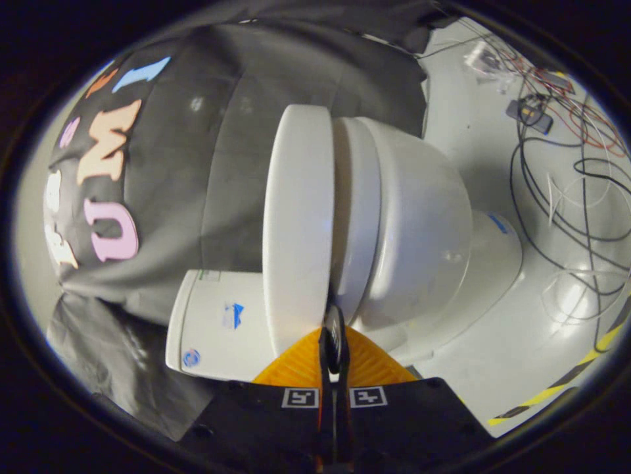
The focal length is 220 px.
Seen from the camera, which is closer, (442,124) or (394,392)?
(394,392)

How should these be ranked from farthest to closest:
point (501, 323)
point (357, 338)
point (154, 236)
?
point (154, 236), point (501, 323), point (357, 338)

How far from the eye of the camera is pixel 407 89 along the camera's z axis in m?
0.54

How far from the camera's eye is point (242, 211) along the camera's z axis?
2.183ft

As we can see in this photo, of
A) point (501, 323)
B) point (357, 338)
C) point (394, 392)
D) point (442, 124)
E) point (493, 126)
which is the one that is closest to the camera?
point (394, 392)

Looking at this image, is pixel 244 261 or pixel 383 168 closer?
pixel 383 168

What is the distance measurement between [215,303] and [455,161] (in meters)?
0.76

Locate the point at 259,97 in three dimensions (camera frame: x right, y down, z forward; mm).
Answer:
(-196, -512, 537)

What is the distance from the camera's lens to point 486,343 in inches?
11.77

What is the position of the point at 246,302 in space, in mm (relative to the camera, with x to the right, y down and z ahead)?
(-168, 177, 478)

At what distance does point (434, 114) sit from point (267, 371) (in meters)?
0.83

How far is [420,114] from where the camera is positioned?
22.91 inches

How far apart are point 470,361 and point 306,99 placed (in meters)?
0.95

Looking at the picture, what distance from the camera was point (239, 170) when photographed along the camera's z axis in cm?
61.9

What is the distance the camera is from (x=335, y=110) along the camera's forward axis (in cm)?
57.4

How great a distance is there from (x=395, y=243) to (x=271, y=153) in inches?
23.84

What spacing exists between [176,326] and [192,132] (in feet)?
2.12

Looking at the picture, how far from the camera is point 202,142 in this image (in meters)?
0.56

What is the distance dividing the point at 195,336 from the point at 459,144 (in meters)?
0.87

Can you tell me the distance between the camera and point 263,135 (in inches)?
23.23

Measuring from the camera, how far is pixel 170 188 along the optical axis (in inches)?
23.47

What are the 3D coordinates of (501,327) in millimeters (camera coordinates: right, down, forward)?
(375, 211, 275)

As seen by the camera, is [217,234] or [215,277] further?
[217,234]
